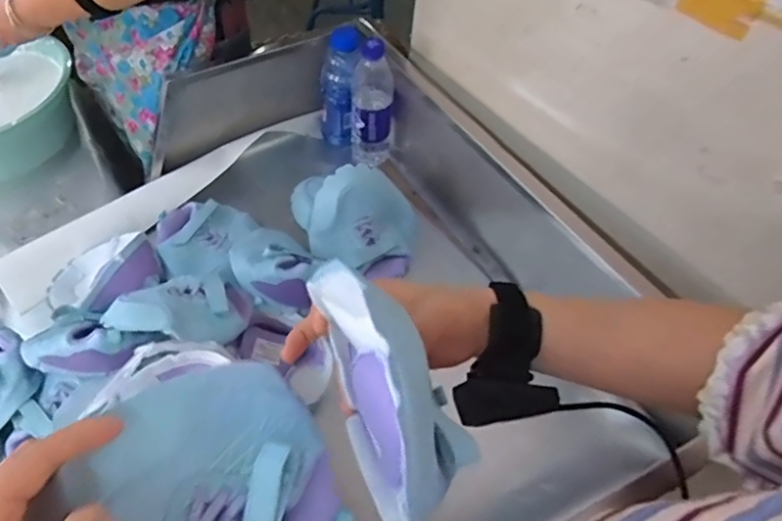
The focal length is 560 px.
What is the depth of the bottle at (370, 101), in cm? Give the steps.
Edge pixels: (373, 37), (373, 165)
Real size ≈ 19.9 cm
Size in pixels = 165 − 37 = 128 px
Distance = focal length × real size ÷ size in pixels = 560 × 19.9 ÷ 128 = 87.1 cm
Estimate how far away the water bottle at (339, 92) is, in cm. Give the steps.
Edge pixels: (346, 23), (332, 144)
Real size ≈ 19.7 cm
Size in pixels = √((346 − 332)² + (144 − 23)²) = 122 px
Distance = focal length × real size ÷ size in pixels = 560 × 19.7 ÷ 122 = 90.4 cm
